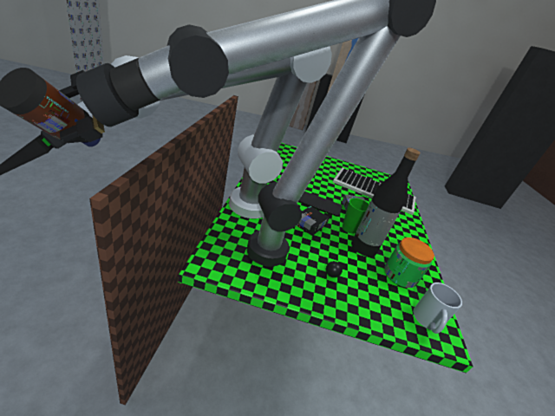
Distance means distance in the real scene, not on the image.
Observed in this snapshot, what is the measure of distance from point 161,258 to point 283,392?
28.05 inches

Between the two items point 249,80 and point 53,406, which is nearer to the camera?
point 249,80

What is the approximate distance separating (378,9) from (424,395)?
4.816 ft

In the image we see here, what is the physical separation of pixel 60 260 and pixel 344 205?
1.348 metres

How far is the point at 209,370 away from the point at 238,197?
759 mm

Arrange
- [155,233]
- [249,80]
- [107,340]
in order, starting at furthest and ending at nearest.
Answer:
[107,340] → [155,233] → [249,80]

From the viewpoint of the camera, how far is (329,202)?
1.012m

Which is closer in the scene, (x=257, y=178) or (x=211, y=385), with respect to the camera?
(x=257, y=178)

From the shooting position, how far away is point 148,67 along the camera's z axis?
0.410m

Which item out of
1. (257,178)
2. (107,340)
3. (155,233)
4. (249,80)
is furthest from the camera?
(107,340)

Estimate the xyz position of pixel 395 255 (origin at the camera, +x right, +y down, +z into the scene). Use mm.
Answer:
(290, 117, 764)

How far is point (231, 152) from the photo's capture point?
2778 mm

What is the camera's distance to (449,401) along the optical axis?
1.318 meters

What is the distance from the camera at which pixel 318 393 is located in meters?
1.224

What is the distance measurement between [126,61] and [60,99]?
0.734ft

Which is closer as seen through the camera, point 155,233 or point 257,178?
point 257,178

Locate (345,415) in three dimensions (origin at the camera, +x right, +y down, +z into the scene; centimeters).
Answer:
(26.0, 79.3, 118.1)

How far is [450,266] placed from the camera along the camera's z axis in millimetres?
2105

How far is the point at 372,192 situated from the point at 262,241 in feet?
1.860

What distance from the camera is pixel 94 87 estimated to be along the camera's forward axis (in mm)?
405

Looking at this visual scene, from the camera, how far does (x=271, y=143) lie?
764 mm

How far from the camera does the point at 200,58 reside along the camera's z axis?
39.7cm

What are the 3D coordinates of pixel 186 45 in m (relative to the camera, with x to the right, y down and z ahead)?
(-0.112, -0.202, 0.384)
